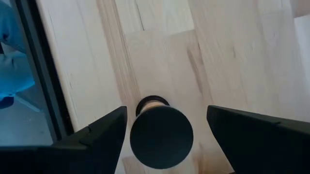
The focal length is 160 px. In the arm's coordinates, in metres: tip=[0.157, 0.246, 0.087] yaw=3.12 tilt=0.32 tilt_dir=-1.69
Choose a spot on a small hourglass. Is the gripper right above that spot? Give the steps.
Small hourglass: pixel (161, 135)
Going straight down, the gripper lands at: (169, 113)
Error right in the picture ≈ -0.006 m
Error up in the picture ≈ -0.016 m
Picture right, in the arm's axes = (cos(yaw), sin(yaw)) = (cos(3.12), sin(3.12)) = (-1.000, 0.022)
Picture up, in the arm's axes = (-sin(yaw), cos(yaw)) = (-0.022, -1.000)
Move = error right × picture right + error up × picture up = -0.006 × (-1.000, 0.022) + (-0.016) × (-0.022, -1.000) = (0.006, 0.016) m
Goal = tip + move = (0.157, 0.246) + (0.006, 0.016) = (0.163, 0.262) m
Distance to move = √(0.006² + 0.016²) = 0.017 m
Lined up (within 0.02 m)? 0.017 < 0.02, so yes
